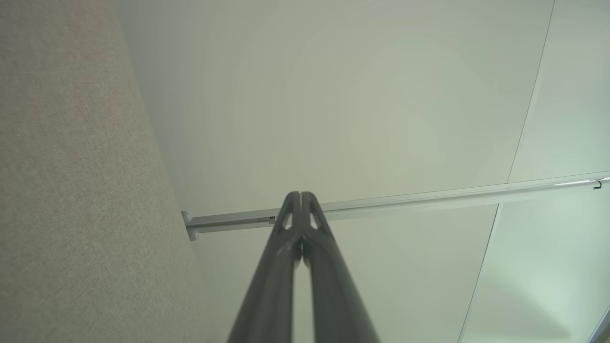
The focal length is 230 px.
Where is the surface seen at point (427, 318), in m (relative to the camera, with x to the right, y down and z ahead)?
(0.528, 0.585, 0.978)

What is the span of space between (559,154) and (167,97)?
1.188m

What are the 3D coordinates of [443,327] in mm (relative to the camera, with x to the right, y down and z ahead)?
(624, 655, 1016)

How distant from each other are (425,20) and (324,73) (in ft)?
0.905

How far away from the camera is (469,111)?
65.2 cm

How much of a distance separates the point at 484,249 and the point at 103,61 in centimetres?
114.4

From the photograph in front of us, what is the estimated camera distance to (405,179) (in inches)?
28.37

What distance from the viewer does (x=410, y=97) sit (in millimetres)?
627

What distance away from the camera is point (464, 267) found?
88.0 cm

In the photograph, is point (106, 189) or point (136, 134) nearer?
point (106, 189)

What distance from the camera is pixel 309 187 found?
2.306 feet

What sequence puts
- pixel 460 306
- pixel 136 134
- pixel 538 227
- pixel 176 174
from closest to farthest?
pixel 136 134 → pixel 176 174 → pixel 538 227 → pixel 460 306

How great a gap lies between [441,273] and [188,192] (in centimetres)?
93.7

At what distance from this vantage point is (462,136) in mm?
679

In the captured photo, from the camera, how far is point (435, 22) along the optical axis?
0.561 meters

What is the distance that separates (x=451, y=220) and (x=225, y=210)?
74.6 centimetres

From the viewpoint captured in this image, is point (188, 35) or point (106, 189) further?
point (188, 35)

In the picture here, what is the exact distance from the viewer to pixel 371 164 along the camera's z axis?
69.3 cm

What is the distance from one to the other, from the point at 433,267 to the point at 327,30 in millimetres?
869

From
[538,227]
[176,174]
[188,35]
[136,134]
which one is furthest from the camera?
[538,227]

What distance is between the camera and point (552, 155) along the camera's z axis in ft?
2.374

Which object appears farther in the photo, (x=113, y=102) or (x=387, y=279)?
(x=387, y=279)

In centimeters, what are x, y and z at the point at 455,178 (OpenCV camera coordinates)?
(47.8, -1.1, 73.1)
